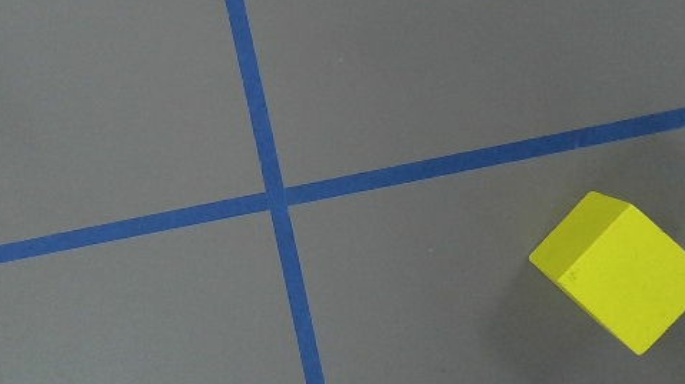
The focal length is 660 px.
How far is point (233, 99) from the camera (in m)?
0.358
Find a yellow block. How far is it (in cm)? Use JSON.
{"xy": [608, 256], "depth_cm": 29.9}
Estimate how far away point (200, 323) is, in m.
0.365
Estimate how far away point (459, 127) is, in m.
0.350
